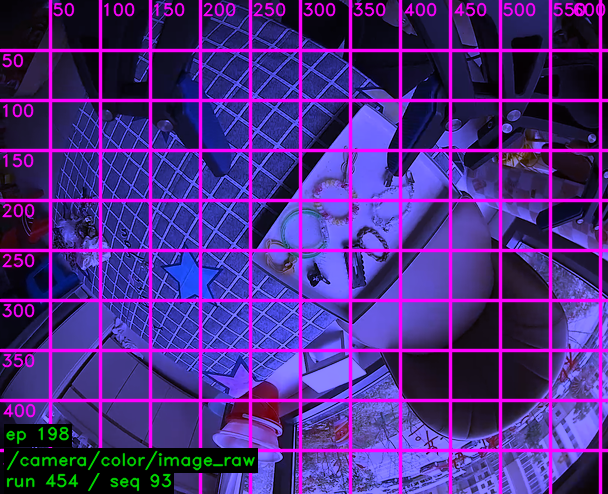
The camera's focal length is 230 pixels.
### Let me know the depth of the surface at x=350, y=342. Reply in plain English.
The depth of the surface at x=350, y=342 is 1127 mm.

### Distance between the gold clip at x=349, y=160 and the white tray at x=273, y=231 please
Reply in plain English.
The 3D distance between the gold clip at x=349, y=160 and the white tray at x=273, y=231 comes to 161 mm.

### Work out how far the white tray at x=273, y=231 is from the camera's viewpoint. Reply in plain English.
Along the camera's viewing axis, the white tray at x=273, y=231 is 370 mm out.

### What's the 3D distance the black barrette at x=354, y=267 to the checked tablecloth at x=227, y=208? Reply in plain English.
The estimated distance from the checked tablecloth at x=227, y=208 to the black barrette at x=354, y=267 is 230 mm.

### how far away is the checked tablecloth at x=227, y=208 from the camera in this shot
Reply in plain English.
The checked tablecloth at x=227, y=208 has a depth from the camera of 362 mm.

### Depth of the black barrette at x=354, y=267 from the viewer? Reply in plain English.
From the viewpoint of this photo, the black barrette at x=354, y=267 is 380 mm away.

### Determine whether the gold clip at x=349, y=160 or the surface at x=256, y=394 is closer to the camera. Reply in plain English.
In the comparison between the gold clip at x=349, y=160 and the surface at x=256, y=394, the closer to the camera is the gold clip at x=349, y=160.

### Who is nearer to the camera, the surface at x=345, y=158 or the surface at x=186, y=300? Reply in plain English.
In the comparison between the surface at x=345, y=158 and the surface at x=186, y=300, the closer to the camera is the surface at x=345, y=158.

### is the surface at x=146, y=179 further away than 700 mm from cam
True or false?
false

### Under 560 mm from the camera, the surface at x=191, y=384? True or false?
false

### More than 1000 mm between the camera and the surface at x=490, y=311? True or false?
false

